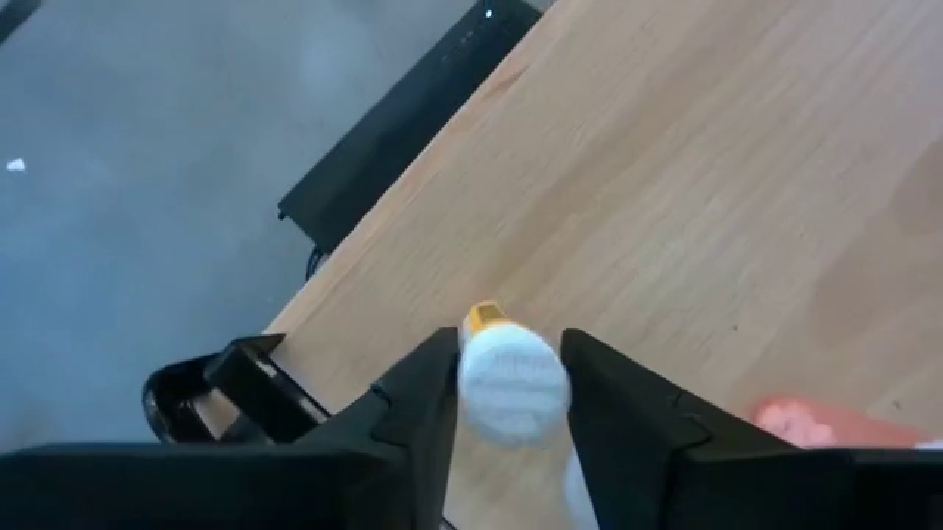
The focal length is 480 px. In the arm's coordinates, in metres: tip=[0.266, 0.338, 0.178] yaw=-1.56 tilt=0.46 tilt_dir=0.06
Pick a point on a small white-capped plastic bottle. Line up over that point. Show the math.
Small white-capped plastic bottle: pixel (512, 386)
Spot straight below the gripper: (519, 352)
Gap right in the picture ≈ -0.002 m
Gap up in the picture ≈ -0.005 m
Picture right, in the arm's axes = (cos(yaw), sin(yaw)) = (cos(-1.56), sin(-1.56)) = (0.011, -1.000)
Picture up, in the arm's axes = (-sin(yaw), cos(yaw)) = (1.000, 0.011)
Move = gap right × picture right + gap up × picture up = -0.002 × (0.011, -1.000) + (-0.005) × (1.000, 0.011) = (-0.005, 0.002) m
Target = tip + move = (0.266, 0.338) + (-0.005, 0.002) = (0.261, 0.340) m
Length of the move = √((-0.005)² + 0.002²) = 0.005 m
Lined up before moving (within 0.02 m)? 0.005 < 0.02, so yes
